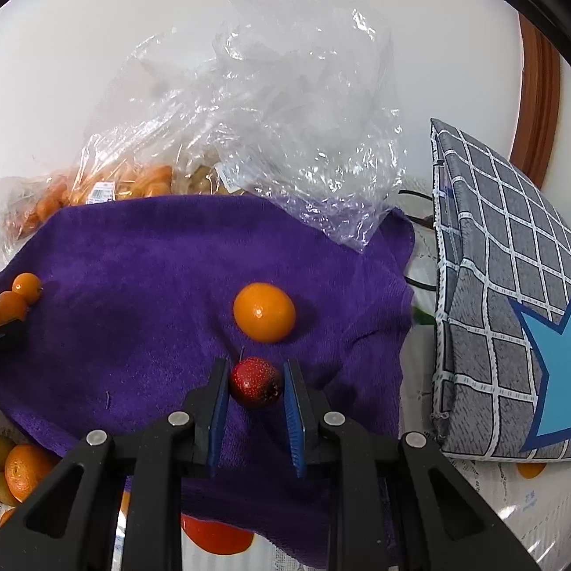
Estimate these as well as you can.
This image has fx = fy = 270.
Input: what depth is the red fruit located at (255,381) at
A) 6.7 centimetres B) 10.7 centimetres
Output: B
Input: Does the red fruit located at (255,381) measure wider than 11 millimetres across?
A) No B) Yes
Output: B
